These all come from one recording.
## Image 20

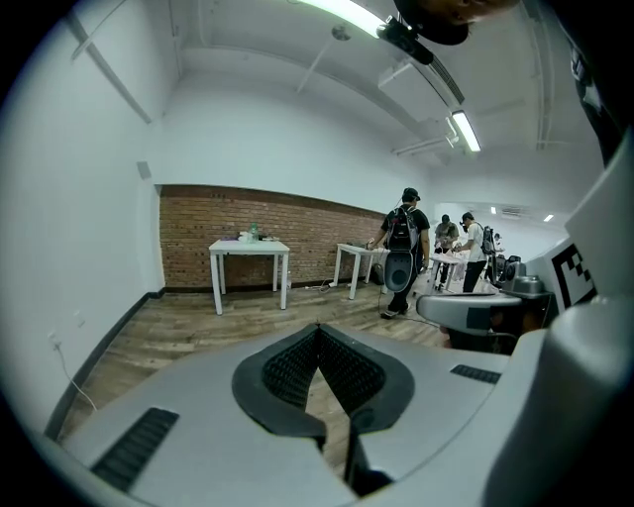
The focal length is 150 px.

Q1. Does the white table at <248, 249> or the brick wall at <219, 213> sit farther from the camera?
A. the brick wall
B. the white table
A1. A. the brick wall

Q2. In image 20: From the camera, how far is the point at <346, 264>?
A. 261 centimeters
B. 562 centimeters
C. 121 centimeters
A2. A. 261 centimeters

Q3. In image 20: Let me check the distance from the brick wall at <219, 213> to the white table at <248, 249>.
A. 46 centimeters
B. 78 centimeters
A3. B. 78 centimeters

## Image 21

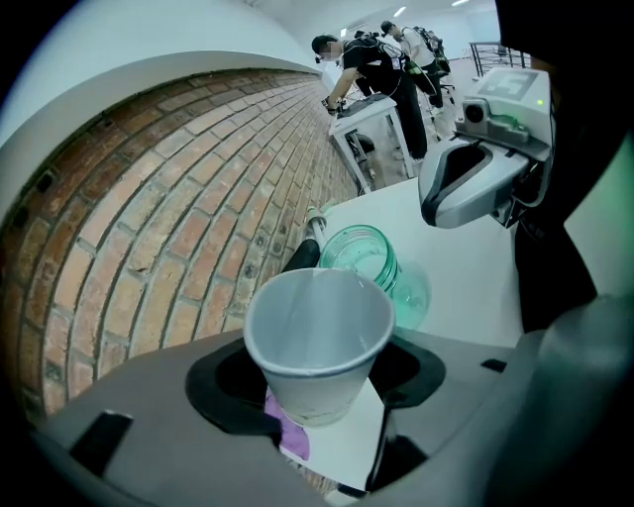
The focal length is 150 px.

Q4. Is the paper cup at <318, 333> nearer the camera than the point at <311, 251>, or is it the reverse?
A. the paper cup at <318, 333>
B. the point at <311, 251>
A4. A. the paper cup at <318, 333>

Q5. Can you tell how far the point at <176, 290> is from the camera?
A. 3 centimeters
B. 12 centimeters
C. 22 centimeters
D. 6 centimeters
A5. C. 22 centimeters

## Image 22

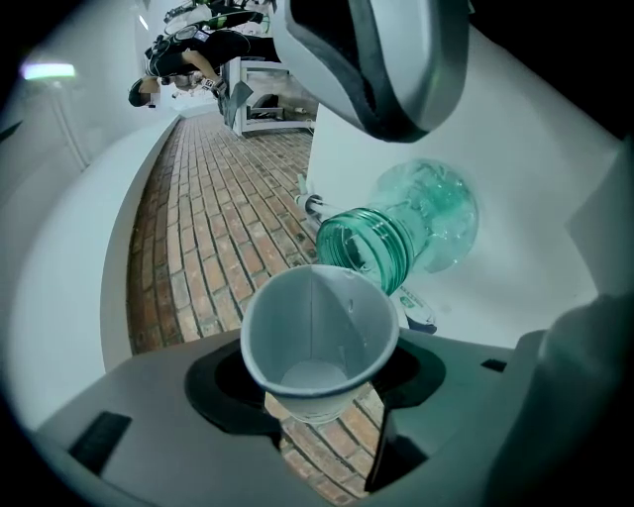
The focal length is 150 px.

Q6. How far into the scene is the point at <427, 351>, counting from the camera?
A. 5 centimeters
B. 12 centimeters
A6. A. 5 centimeters

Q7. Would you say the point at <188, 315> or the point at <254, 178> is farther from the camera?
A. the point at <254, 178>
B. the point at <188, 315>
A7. A. the point at <254, 178>

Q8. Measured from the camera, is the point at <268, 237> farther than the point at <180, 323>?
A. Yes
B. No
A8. A. Yes

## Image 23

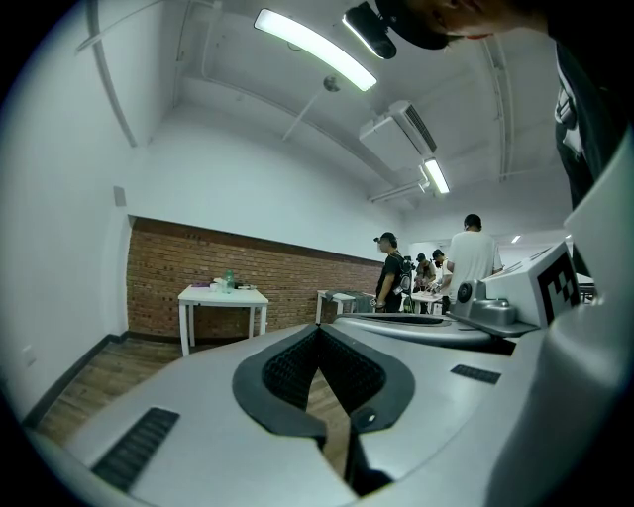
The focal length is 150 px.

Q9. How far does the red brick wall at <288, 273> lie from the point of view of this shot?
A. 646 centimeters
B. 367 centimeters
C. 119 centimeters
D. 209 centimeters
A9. D. 209 centimeters

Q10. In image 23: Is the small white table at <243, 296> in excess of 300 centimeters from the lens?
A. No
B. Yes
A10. A. No

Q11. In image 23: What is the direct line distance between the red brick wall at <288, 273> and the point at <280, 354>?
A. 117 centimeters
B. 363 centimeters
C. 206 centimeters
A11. C. 206 centimeters

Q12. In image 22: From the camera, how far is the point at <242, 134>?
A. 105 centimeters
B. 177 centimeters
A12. A. 105 centimeters

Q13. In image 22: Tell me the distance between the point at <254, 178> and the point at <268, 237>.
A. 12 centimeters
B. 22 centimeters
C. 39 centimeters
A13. C. 39 centimeters

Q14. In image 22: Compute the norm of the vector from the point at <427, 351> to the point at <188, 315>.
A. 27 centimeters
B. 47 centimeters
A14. B. 47 centimeters

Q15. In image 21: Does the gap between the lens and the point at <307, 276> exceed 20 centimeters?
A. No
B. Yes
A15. A. No

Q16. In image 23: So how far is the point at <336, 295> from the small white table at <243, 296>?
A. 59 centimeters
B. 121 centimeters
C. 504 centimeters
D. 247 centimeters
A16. B. 121 centimeters

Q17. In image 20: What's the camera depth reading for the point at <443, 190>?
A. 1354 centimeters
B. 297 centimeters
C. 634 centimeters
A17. B. 297 centimeters

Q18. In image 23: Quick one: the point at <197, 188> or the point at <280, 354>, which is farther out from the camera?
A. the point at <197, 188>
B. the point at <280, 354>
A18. A. the point at <197, 188>

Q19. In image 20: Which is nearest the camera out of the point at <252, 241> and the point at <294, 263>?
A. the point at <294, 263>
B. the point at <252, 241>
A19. B. the point at <252, 241>

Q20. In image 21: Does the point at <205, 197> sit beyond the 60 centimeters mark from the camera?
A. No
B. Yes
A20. A. No

